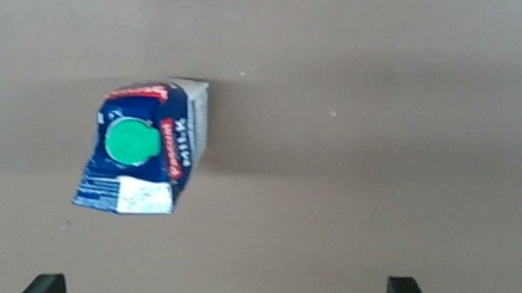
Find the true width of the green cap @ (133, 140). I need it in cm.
3.7
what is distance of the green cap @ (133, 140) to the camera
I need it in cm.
37.3
